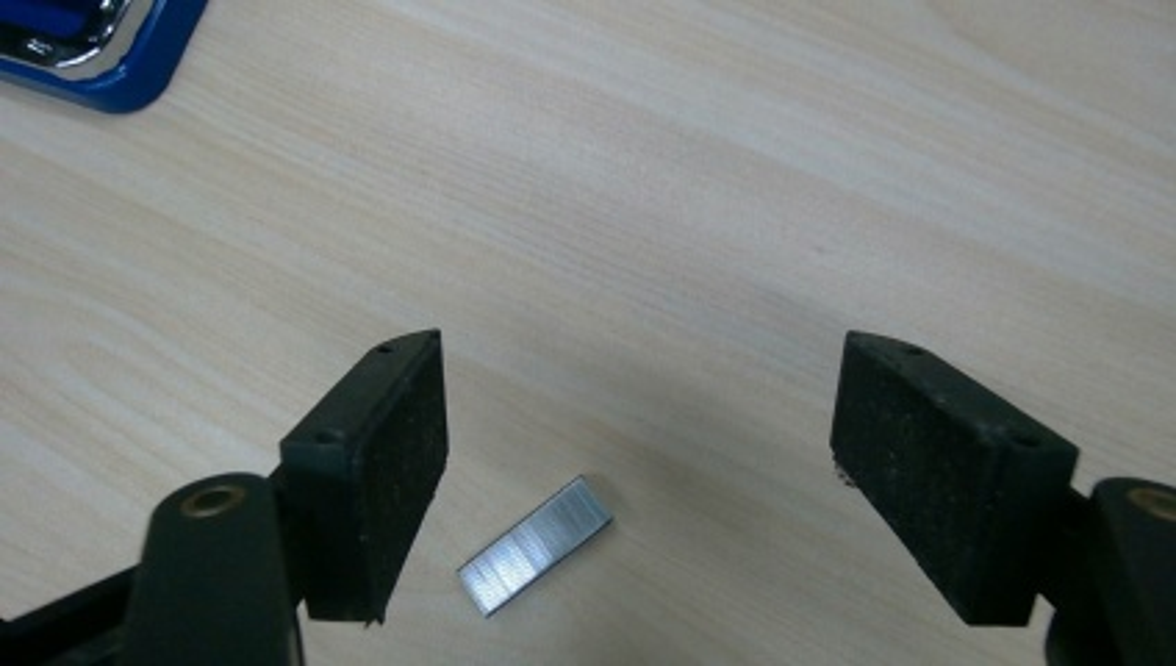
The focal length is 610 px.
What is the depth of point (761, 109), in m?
0.160
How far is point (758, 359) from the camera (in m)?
0.148
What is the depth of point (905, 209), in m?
0.153
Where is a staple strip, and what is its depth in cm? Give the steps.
Location: (536, 564)
Edges: (471, 595), (595, 497)
Apparent span = √((595 − 471)² + (595 − 497)²) = 158 px
Physical span ≈ 3.6 cm
Depth = focal length × physical span ÷ apparent span = 610 × 3.6 ÷ 158 = 13.9 cm
